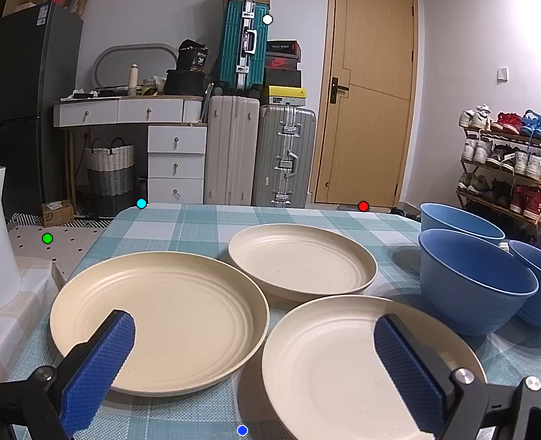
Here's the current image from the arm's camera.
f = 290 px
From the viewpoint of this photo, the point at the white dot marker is 185 centimeters away.
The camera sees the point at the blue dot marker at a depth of 19 centimeters.
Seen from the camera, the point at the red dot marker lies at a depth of 320 centimeters.
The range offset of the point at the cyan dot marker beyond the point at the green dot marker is 62 centimeters.
